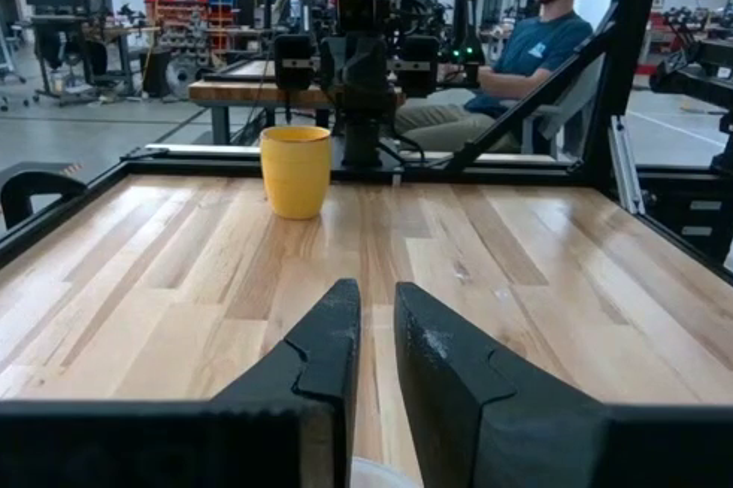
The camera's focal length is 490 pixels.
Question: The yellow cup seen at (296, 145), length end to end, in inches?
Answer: 4.8 in

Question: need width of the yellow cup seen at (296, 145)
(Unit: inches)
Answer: 3.3 in

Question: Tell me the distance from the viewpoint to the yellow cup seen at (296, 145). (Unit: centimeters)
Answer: 58.6 cm

